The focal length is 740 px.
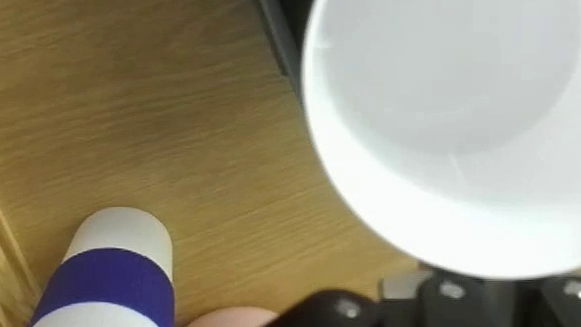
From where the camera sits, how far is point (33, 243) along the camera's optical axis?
21.14 inches

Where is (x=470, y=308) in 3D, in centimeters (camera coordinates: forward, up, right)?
(12.0, -2.4, 3.0)

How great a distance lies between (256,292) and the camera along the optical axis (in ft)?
1.872

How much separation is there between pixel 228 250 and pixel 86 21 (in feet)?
0.629

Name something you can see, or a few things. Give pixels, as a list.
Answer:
- white cup (524, 57)

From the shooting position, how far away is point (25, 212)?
20.69 inches

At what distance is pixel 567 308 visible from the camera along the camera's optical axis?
0.393 ft

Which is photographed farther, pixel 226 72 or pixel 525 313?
pixel 226 72

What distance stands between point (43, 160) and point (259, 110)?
0.488ft

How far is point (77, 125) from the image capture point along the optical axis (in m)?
0.498

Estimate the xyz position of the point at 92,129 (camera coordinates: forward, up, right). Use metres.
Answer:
(0.500, 0.022, -0.131)

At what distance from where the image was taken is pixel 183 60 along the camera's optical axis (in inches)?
18.97

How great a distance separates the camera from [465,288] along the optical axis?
12.7 cm

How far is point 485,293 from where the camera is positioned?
12.8 centimetres

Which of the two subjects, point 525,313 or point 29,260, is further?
point 29,260

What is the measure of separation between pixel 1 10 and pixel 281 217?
0.228 meters

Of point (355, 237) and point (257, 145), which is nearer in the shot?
point (257, 145)

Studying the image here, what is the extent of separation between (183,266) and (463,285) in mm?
444
